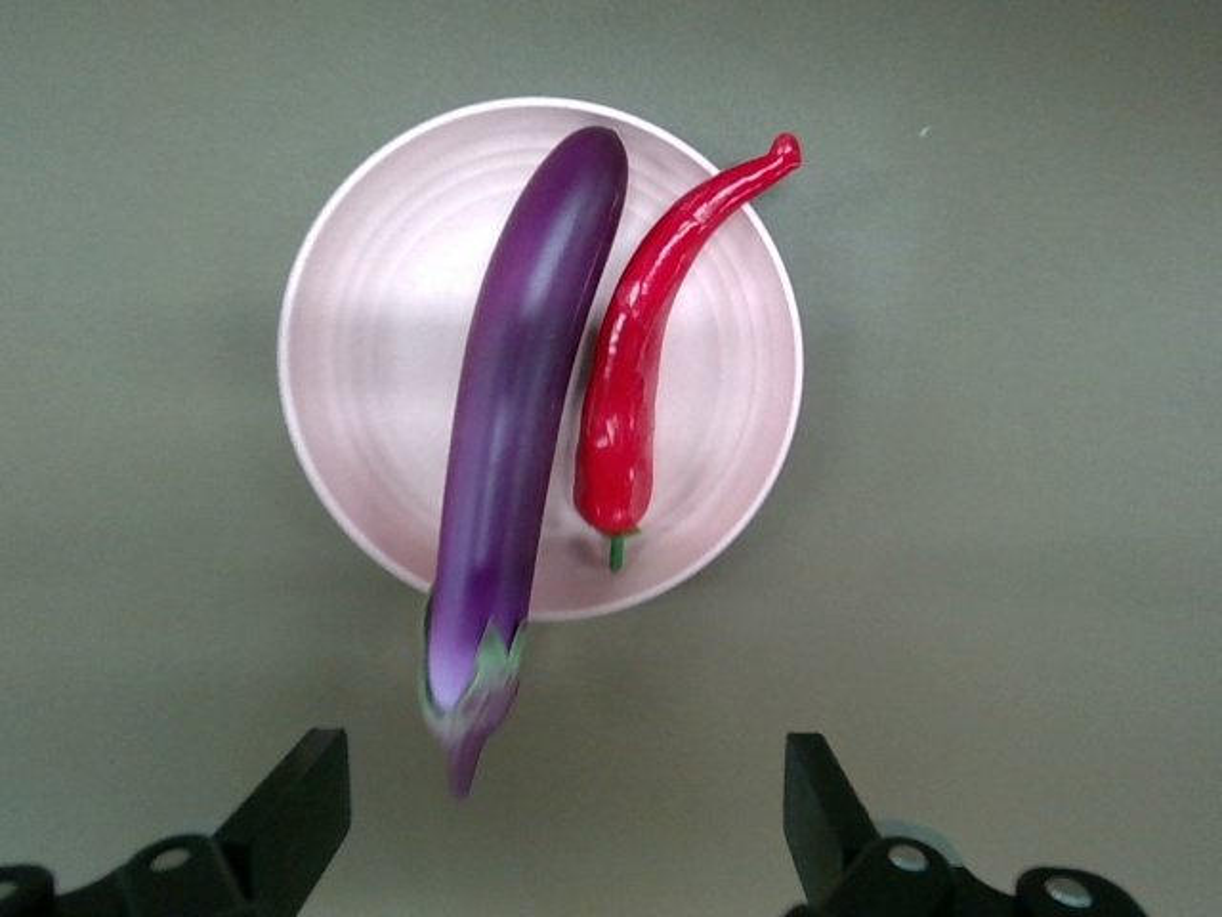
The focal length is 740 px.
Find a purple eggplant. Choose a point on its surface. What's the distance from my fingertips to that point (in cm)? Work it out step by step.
Where the fingertips would meet: at (570, 746), depth ≈ 16.4 cm
Purple eggplant: at (554, 247), depth ≈ 24.8 cm
Forward = object depth − fingertip depth = 24.8 − 16.4 = 8.4 cm
Right of the fingertips ≈ -1.1 cm
Down from the fingertips ≈ -13.6 cm
Distance = √(forward² + right² + down²) = √(8.4² + (-1.1)² + (-13.6)²) = 16.0 cm
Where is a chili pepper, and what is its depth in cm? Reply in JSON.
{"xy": [613, 488], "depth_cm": 29.5}
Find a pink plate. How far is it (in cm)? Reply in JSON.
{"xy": [392, 258], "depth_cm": 27.9}
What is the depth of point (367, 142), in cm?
27.6
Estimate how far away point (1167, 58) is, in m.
0.288
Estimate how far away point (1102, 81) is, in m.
0.289
